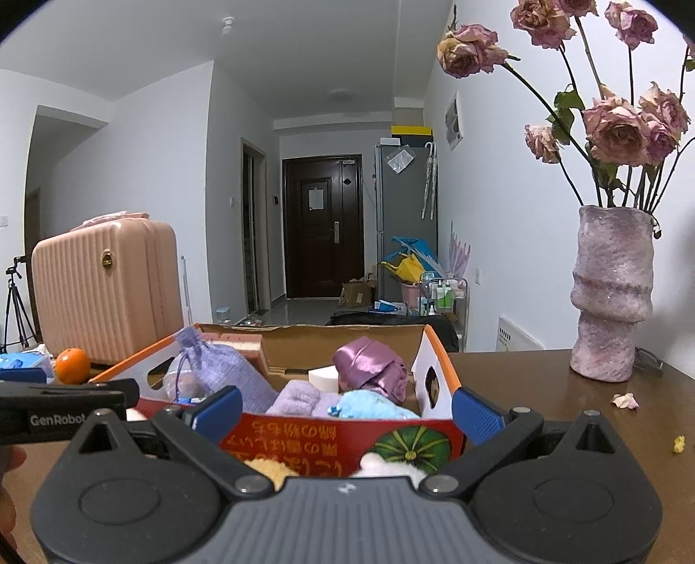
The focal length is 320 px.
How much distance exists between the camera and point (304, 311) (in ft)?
13.391

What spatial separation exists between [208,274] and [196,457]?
285.0 centimetres

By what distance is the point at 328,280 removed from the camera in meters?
4.804

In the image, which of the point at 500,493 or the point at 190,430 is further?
the point at 190,430

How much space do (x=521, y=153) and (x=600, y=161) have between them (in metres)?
0.902

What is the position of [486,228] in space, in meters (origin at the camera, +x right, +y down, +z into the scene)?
(0.709, -0.436, 1.515)

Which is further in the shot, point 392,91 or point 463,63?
point 392,91

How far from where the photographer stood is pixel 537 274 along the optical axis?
983mm

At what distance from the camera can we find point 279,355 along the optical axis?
0.438 metres

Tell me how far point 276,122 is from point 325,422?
485.0 centimetres

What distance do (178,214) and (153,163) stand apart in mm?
623

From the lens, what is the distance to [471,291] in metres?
1.809

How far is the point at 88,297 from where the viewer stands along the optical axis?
39.1cm

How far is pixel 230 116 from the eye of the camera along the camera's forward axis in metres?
2.677

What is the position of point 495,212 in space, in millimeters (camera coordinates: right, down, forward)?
(695, -475, 1362)

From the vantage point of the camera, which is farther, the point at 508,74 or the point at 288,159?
the point at 288,159

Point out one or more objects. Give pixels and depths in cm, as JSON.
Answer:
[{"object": "vase", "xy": [613, 295], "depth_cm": 31.5}]

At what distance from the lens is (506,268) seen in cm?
128.2
